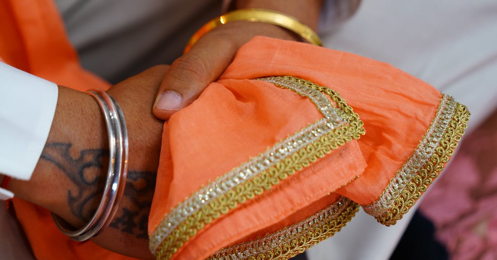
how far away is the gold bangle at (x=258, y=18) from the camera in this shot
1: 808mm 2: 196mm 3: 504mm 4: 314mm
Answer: 4
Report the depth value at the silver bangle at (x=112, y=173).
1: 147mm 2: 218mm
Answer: 2
